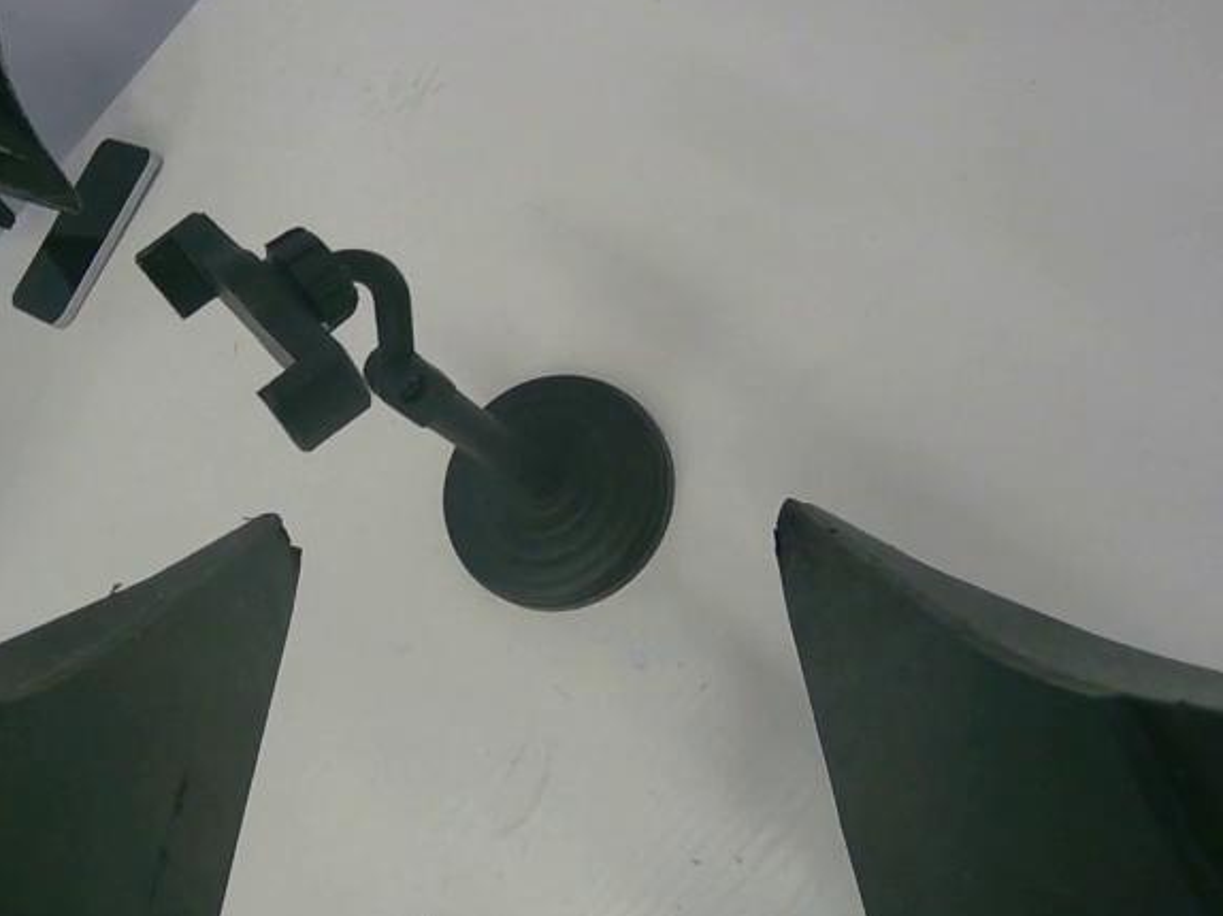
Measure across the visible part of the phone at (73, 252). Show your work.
True span ≈ 14.4 cm
Edges: (37, 317), (136, 145)
Span in pixels = √((136 − 37)² + (317 − 145)²) = 198 px
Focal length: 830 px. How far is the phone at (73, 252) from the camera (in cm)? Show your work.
Distance from the camera = focal length × true span ÷ span in pixels = 830 × 14.4 ÷ 198 = 60.4 cm
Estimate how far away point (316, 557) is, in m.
0.439
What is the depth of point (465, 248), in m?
0.470
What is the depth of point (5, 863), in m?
0.070
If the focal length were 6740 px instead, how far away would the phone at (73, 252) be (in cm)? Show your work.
Distance from the camera = focal length × true span ÷ span in pixels = 6740 × 14.4 ÷ 198 = 490.2 cm
